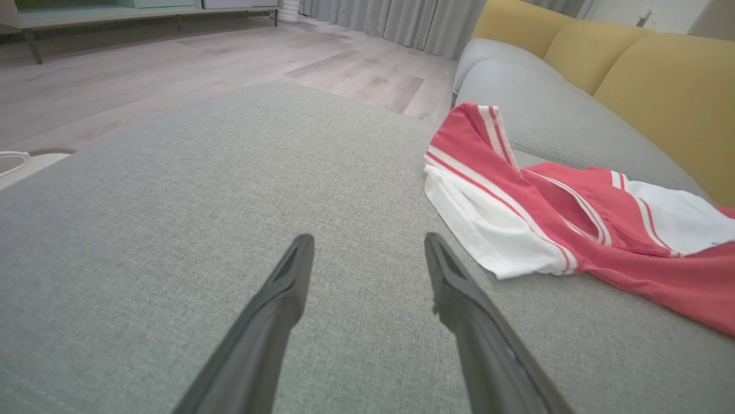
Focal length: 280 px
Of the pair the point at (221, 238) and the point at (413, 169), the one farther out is the point at (413, 169).
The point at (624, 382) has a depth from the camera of 0.16 m.
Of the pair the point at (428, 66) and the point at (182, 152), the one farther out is the point at (428, 66).
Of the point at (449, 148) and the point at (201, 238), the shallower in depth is the point at (201, 238).
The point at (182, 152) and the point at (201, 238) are 0.11 m apart.
